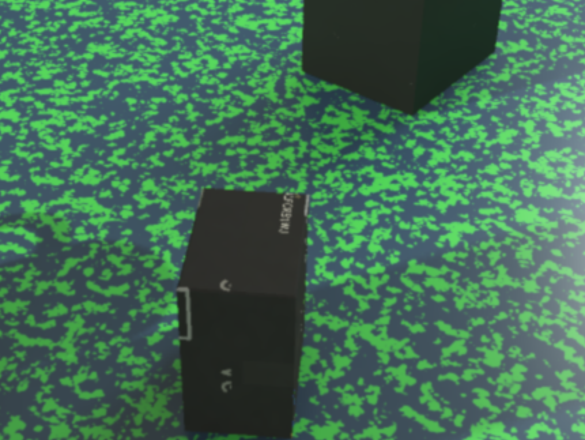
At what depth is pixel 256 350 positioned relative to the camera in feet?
1.314

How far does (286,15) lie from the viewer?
708 mm

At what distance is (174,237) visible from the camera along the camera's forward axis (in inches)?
20.70

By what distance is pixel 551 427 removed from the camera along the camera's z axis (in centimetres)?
43.6

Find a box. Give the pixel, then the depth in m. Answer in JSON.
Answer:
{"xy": [242, 312], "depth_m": 0.390}

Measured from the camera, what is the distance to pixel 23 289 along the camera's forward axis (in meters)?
0.495

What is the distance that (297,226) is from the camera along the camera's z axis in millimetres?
414

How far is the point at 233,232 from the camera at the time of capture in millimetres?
411

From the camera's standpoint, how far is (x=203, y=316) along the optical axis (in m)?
0.392
